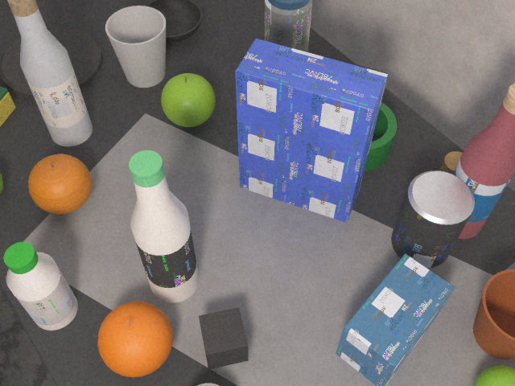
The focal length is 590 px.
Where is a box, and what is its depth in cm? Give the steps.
Location: (305, 126)
Edges: (236, 113), (368, 148)
Apparent size = sqrt((368 - 236)^2 + (148 - 113)^2) = 137 px
Actual size: about 15.6 cm
Depth = focal length * actual size / apparent size = 590 * 15.6 / 137 = 67.2 cm
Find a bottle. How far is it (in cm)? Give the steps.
Location: (39, 286)
Edges: (19, 300), (59, 270)
Apparent size = sqrt((59 - 19)^2 + (300 - 270)^2) = 50 px
Actual size: about 5.0 cm
Depth = focal length * actual size / apparent size = 590 * 5.0 / 50 = 59.0 cm
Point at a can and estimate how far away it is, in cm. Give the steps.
Location: (432, 217)
Edges: (402, 207), (462, 229)
Apparent size = sqrt((462 - 402)^2 + (229 - 207)^2) = 64 px
Actual size: about 7.0 cm
Depth = focal length * actual size / apparent size = 590 * 7.0 / 64 = 64.5 cm
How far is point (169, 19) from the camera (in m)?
0.999
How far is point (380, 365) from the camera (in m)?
0.601
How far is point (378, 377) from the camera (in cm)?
62.4
